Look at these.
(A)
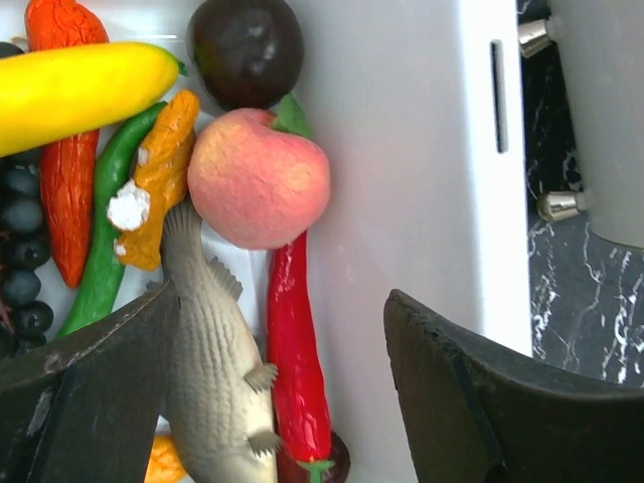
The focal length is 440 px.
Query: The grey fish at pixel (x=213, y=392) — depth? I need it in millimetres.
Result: Around 231 mm.
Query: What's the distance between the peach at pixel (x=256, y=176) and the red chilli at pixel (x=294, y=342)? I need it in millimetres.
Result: Approximately 107 mm.
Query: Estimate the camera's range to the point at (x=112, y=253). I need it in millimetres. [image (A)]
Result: Roughly 218 mm from the viewpoint.
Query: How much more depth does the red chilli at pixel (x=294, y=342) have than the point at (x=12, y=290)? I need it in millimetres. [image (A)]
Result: Approximately 61 mm.
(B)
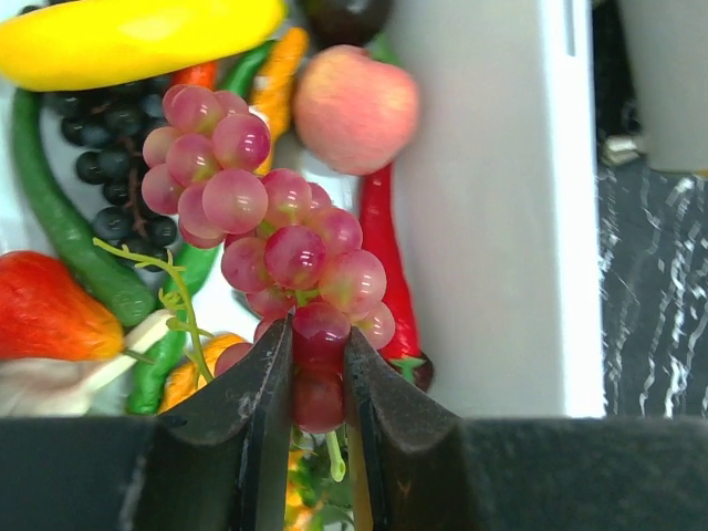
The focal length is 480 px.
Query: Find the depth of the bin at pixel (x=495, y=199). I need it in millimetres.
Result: It's about 252 mm away.
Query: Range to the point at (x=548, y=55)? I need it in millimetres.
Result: I'd say 209 mm.
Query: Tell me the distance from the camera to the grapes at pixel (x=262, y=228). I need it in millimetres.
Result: I'd estimate 144 mm.
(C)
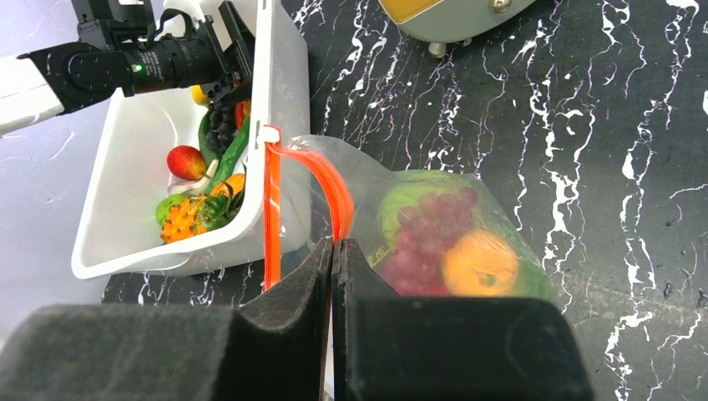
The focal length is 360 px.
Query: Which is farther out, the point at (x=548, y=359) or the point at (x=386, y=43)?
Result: The point at (x=386, y=43) is further.
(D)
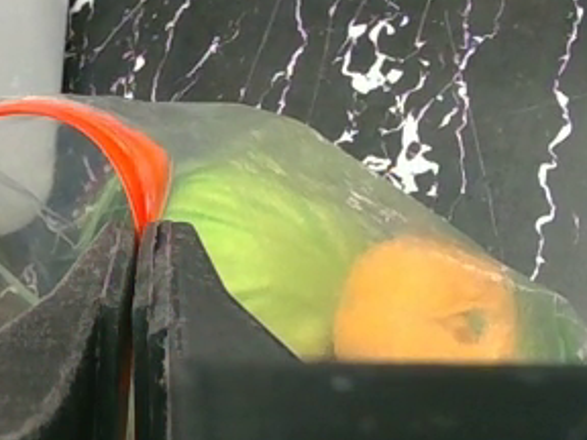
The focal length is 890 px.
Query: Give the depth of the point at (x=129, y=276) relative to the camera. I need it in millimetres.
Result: It's roughly 132 mm from the lens.
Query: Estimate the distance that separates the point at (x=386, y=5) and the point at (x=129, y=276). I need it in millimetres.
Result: Close to 345 mm.
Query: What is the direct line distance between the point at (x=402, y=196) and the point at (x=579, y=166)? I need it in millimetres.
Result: 76 mm
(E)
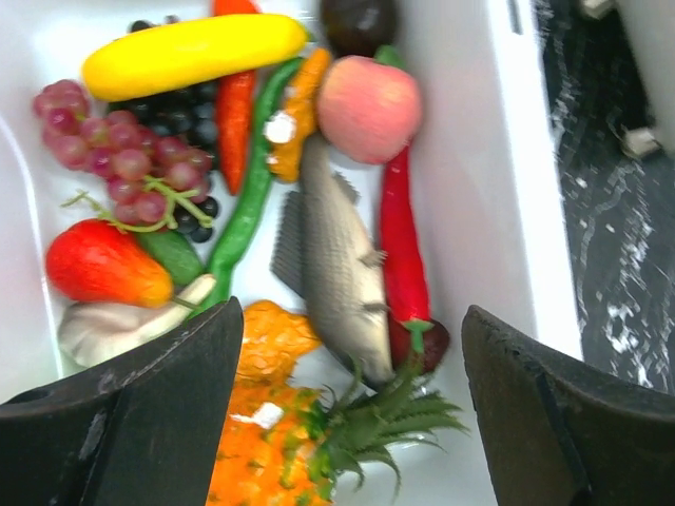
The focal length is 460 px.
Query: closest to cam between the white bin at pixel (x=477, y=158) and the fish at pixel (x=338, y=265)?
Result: The white bin.
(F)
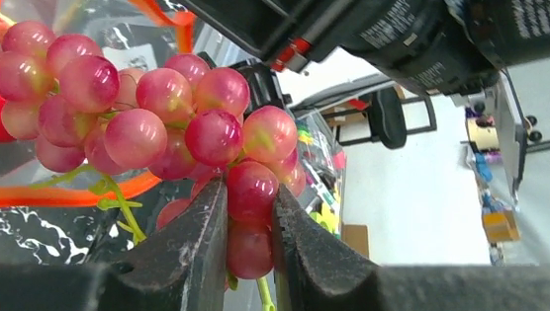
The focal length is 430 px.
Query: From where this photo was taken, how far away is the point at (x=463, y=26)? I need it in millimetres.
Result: Approximately 228 mm.
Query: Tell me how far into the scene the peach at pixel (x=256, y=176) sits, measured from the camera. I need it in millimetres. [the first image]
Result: Around 195 mm.
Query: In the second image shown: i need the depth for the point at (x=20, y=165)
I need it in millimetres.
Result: That's 239 mm.
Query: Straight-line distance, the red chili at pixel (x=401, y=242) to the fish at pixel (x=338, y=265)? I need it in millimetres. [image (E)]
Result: About 50 mm apart.
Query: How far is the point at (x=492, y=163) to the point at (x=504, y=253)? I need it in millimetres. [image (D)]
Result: I'd say 42 mm.
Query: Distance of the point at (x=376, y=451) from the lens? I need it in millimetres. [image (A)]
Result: Roughly 239 mm from the viewpoint.
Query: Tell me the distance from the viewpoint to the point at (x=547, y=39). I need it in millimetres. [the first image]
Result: Maybe 314 mm.
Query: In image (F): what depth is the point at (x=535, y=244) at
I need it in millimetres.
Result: 2702 mm.
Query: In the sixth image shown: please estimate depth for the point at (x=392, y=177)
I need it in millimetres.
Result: Approximately 2667 mm.
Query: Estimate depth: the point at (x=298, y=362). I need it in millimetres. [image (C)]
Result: The camera is 67 mm from the point at (x=298, y=362).
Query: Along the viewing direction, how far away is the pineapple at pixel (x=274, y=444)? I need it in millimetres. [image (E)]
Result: Estimated at 264 mm.
